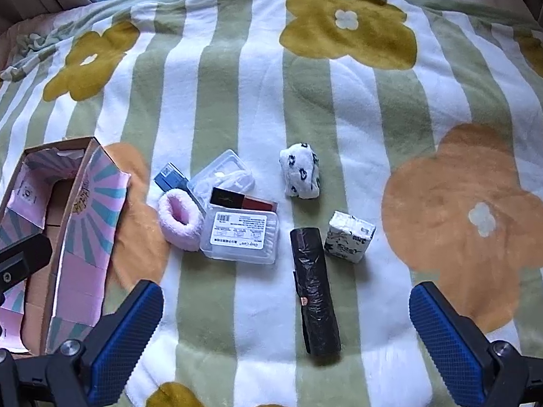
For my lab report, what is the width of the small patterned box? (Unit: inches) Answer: 1.8 inches
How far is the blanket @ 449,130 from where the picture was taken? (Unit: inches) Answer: 14.6 inches
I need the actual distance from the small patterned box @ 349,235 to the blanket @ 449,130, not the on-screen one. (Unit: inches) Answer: 9.0 inches
